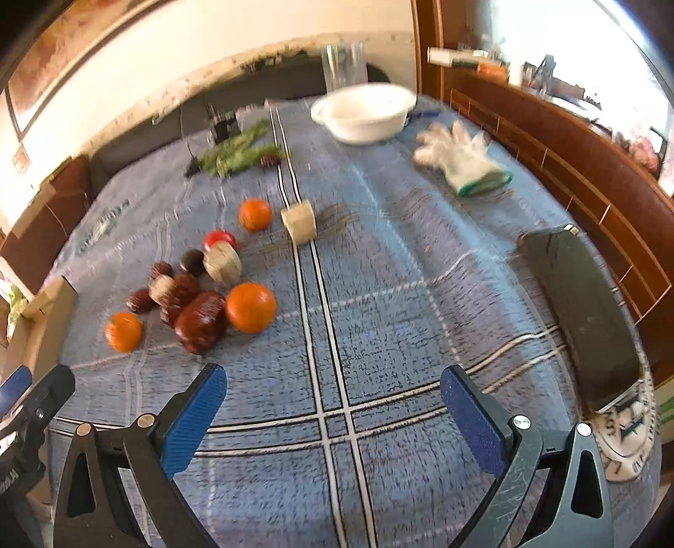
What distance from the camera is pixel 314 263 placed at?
19.9 centimetres

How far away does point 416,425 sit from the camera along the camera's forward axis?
0.121m

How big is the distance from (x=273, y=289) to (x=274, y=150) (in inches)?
9.50

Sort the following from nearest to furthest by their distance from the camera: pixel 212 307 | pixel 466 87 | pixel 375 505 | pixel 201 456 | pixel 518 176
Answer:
pixel 375 505, pixel 201 456, pixel 212 307, pixel 518 176, pixel 466 87

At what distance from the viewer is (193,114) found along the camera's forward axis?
942mm

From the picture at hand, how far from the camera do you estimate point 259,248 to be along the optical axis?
218mm

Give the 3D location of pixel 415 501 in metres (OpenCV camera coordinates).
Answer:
(0.041, 0.105, 0.093)

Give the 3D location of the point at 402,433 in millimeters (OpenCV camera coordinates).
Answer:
(37, 75, 119)

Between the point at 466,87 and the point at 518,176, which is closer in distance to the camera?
the point at 518,176

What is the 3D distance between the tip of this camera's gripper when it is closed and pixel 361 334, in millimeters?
34

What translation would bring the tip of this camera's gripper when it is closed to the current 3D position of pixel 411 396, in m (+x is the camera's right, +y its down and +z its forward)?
(0.042, 0.022, 0.002)

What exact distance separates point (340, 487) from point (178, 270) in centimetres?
22.6

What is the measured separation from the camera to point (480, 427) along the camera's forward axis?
6.7cm

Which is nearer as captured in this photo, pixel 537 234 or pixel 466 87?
pixel 537 234

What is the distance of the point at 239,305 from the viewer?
155 mm

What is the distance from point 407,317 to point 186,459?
0.469ft

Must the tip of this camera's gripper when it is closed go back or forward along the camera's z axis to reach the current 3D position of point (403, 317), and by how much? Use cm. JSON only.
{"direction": "forward", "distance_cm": 3.2}

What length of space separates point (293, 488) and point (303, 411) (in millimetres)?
46

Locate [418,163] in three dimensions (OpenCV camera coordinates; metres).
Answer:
(0.099, -0.148, 0.263)

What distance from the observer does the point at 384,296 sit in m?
0.172

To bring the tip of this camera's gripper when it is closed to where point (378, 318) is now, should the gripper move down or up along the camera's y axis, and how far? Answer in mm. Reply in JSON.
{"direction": "up", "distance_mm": 19}

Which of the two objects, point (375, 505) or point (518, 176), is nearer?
point (375, 505)

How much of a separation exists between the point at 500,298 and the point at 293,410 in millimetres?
141

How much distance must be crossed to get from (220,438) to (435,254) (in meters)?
0.196

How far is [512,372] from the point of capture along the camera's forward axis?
0.376ft

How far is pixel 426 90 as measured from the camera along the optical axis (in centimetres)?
92.8

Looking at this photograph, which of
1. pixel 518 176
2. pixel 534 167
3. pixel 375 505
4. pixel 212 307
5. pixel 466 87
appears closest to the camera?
pixel 375 505
